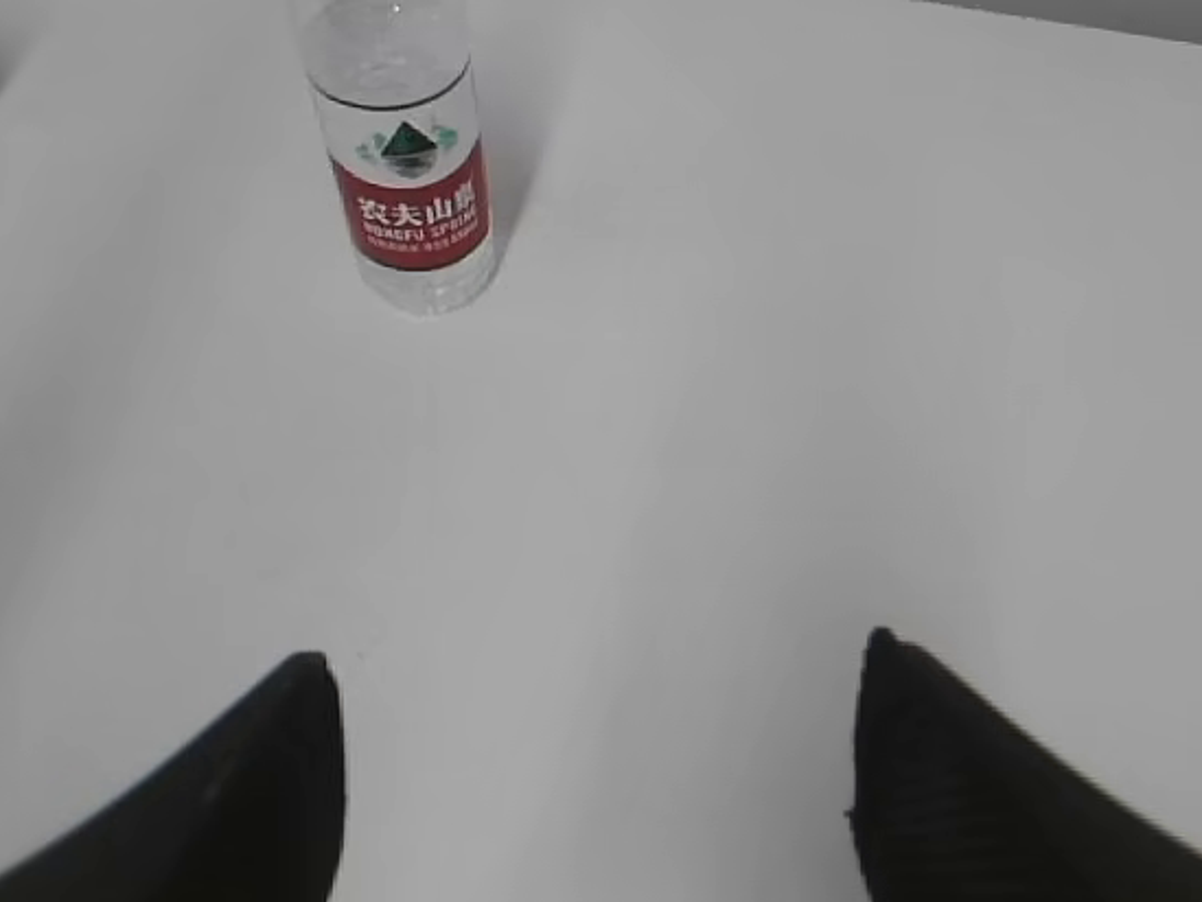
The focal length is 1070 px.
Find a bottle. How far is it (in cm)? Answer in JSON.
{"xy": [384, 60], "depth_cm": 38.3}
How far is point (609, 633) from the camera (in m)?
0.43
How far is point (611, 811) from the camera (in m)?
0.40
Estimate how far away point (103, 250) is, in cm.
51.6
